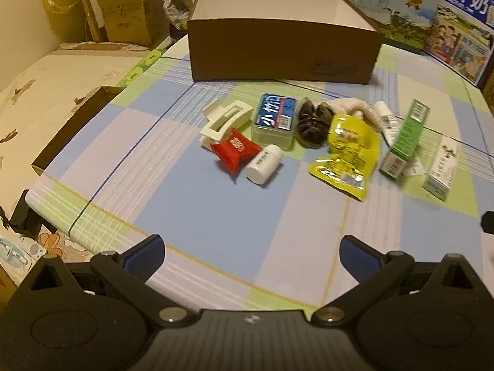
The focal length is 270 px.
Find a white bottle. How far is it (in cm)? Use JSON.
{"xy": [262, 169], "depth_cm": 30.3}
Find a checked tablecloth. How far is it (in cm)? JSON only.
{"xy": [205, 209], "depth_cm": 29.4}
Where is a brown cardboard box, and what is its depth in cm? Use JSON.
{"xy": [284, 48], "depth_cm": 41.3}
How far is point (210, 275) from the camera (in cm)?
24.8
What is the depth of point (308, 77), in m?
0.464
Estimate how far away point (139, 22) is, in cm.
104.8
